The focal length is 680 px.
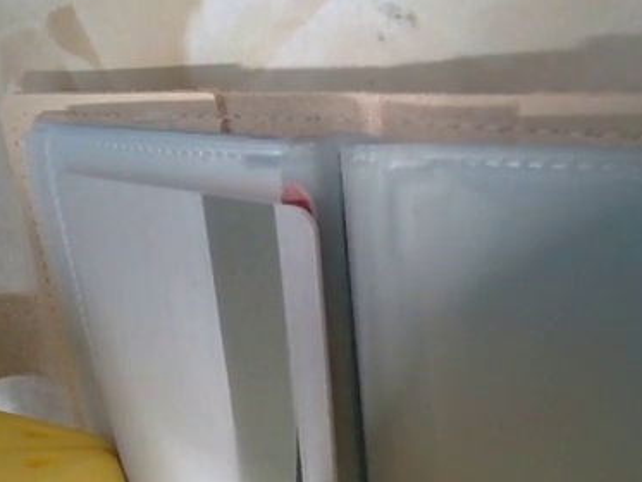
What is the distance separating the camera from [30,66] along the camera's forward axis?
0.420 ft

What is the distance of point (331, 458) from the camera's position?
0.085m

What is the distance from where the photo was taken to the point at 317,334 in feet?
0.265

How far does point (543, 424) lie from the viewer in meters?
0.066

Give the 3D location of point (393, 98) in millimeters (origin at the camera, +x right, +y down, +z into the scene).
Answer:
(8, -16, 78)

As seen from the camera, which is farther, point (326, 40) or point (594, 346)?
point (326, 40)

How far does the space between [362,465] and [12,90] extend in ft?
0.324

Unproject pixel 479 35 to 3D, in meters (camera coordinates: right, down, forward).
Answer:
(0.016, -0.021, 0.070)

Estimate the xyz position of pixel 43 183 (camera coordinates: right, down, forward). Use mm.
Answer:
(-48, -10, 121)

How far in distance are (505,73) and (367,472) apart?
5.1 centimetres

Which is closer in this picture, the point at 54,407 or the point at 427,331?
the point at 427,331

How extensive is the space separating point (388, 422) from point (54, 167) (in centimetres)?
7.3

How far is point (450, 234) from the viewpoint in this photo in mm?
68

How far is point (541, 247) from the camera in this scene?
0.203 ft

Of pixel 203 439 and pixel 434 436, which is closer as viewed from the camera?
pixel 434 436

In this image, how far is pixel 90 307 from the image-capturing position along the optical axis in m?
0.123

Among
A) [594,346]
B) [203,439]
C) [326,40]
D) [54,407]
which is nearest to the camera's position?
[594,346]

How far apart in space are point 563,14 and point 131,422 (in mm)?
99

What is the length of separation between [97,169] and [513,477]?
0.076 m

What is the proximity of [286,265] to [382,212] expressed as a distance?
0.015 meters

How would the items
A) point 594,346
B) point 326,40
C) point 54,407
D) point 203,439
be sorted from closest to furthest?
point 594,346
point 326,40
point 203,439
point 54,407

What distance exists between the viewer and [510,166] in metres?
0.063

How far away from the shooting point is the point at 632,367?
0.059 metres
